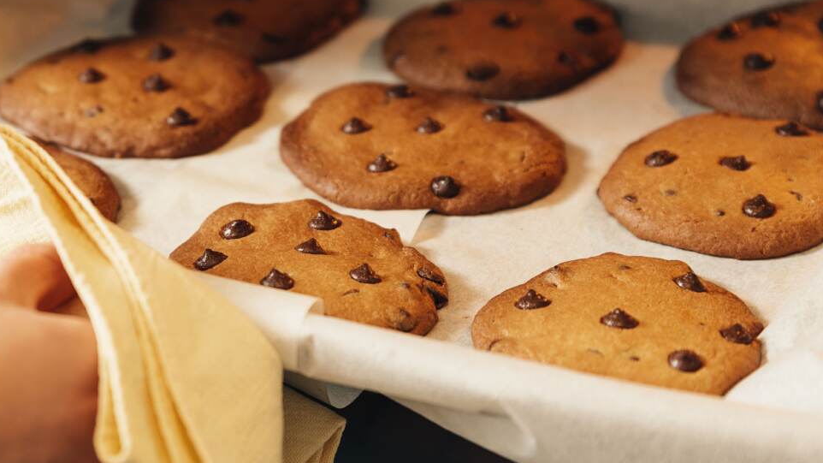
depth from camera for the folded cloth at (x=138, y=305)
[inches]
18.4 inches
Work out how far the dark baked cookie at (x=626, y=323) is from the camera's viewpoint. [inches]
22.0 inches
